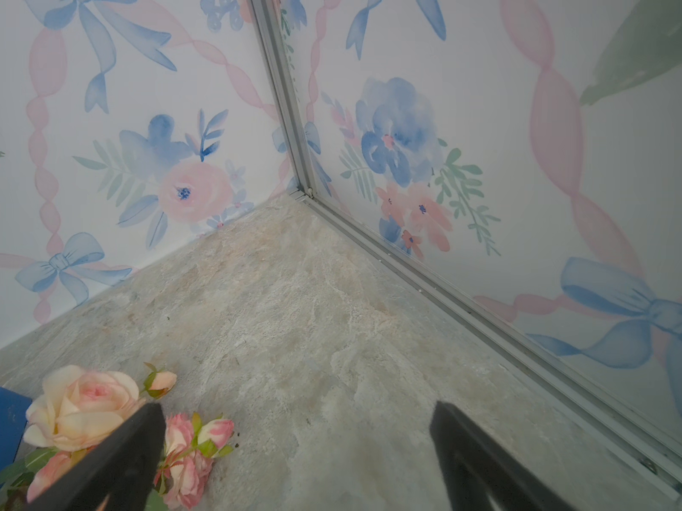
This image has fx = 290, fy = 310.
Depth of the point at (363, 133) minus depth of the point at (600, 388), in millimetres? The point at (363, 133) sits 115 mm further back.
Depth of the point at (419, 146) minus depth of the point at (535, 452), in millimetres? The point at (419, 146) sits 112 mm further back.
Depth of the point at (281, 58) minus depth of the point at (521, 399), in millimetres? The point at (281, 58) sits 217 mm further back.
